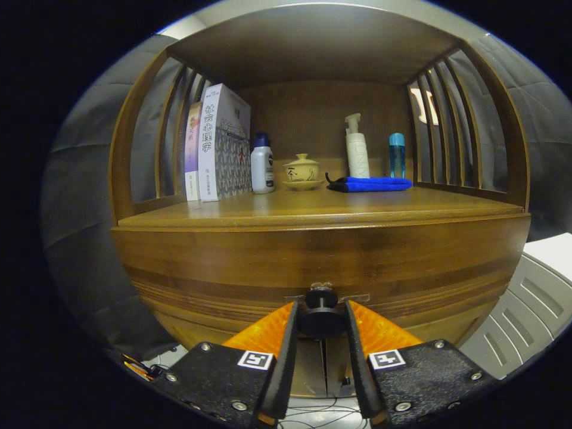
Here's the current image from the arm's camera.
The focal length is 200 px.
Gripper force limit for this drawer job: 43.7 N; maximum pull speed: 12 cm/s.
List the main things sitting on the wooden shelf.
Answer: The shelf holds books, a white bottle with a dark cap, a small lidded ceramic pot, a white pump bottle, a blue bottle and a bright blue pouch-like item.
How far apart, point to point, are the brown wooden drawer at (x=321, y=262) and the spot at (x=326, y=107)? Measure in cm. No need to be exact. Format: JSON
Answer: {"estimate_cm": 48}
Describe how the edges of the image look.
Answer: The image has a strong fisheye curve, with black, darkened areas around its edges.
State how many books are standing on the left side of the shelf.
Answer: Two books.
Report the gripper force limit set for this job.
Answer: The gripper force limit is 43.7 N.
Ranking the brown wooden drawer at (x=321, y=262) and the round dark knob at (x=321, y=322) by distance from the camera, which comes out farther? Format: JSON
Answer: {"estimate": "brown wooden drawer"}
